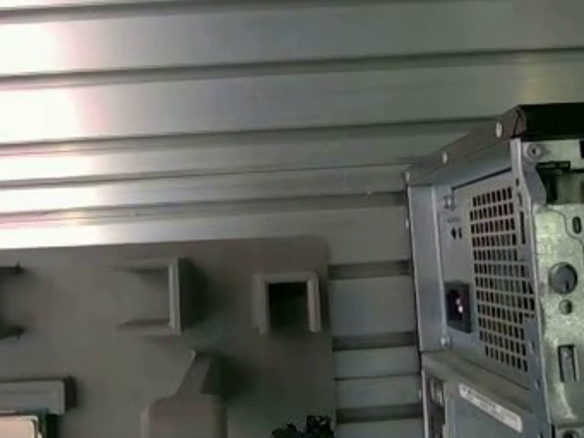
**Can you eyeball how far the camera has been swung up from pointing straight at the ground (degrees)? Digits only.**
5

